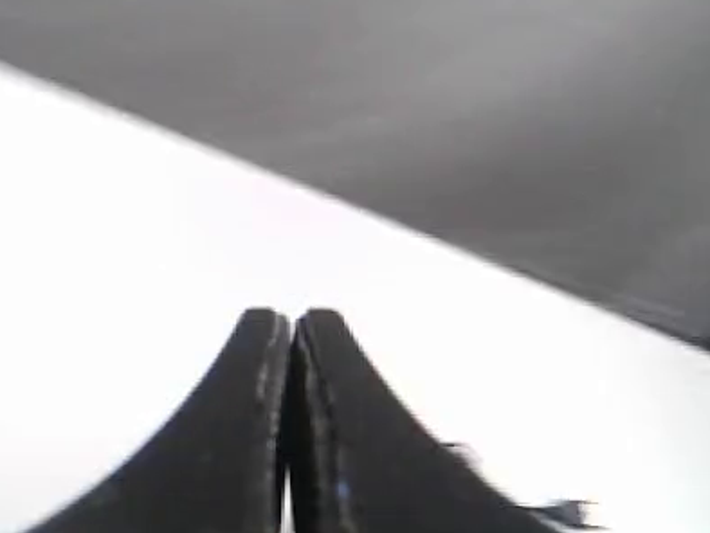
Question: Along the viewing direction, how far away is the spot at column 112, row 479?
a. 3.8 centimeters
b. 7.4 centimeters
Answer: b

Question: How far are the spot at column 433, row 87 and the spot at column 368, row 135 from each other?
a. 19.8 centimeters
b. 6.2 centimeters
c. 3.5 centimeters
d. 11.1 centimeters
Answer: d

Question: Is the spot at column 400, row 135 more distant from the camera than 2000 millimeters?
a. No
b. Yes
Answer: a

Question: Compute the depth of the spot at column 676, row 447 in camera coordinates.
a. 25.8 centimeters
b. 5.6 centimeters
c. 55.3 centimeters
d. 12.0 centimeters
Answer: c

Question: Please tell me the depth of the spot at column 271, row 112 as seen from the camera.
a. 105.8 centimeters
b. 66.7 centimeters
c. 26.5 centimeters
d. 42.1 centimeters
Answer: a

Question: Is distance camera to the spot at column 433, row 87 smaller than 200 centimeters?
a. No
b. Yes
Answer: b

